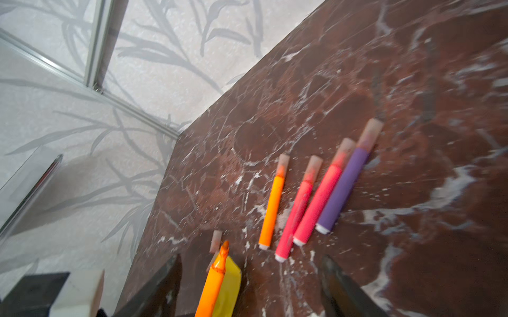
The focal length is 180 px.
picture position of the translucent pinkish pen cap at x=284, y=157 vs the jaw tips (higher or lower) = Higher.
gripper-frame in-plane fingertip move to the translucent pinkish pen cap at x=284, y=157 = Right by 0.062 metres; down by 0.037 metres.
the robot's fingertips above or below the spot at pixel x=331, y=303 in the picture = Above.
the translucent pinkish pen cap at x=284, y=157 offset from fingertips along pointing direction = 0.192 metres.
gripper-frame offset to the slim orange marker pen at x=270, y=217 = Right by 0.036 metres; down by 0.096 metres; forward by 0.131 metres.
